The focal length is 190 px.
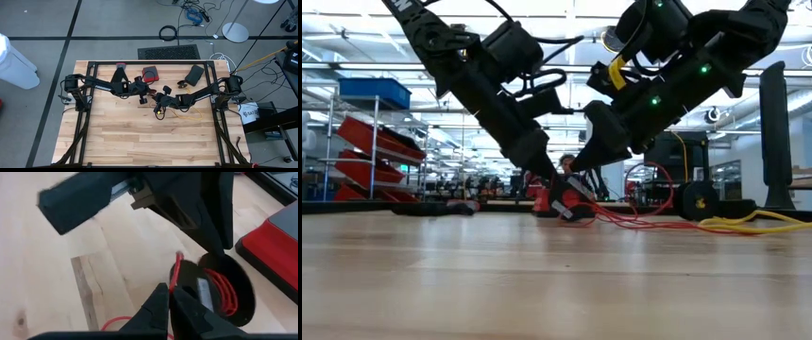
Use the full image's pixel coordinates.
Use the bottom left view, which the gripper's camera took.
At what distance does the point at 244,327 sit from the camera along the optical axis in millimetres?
179

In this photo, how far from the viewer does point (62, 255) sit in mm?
205

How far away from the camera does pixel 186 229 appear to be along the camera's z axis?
147 millimetres

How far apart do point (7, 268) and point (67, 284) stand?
0.210 feet

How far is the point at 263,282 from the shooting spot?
0.706ft

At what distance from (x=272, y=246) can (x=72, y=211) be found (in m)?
0.210

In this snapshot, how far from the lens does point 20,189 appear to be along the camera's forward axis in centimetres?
26.5

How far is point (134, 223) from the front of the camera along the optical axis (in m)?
0.250

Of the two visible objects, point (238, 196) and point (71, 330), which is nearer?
point (71, 330)

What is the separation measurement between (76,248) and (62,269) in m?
0.030

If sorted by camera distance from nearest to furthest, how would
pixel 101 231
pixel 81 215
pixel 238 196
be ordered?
pixel 81 215 → pixel 101 231 → pixel 238 196

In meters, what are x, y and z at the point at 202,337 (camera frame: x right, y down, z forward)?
(0.016, 0.025, 0.055)

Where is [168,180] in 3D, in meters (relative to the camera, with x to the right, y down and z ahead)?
(0.011, -0.042, 0.106)

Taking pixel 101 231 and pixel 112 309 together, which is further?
pixel 101 231

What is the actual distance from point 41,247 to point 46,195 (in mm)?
148

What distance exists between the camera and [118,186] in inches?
4.32

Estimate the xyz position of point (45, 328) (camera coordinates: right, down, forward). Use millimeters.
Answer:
(-88, 62, 158)

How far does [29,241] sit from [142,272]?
13.2 centimetres

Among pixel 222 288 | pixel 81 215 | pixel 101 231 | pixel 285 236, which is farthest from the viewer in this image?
pixel 101 231

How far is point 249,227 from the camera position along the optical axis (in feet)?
0.902

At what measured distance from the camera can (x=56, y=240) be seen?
0.218 m

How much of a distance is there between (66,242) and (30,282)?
2.29 inches

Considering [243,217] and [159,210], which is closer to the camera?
[159,210]
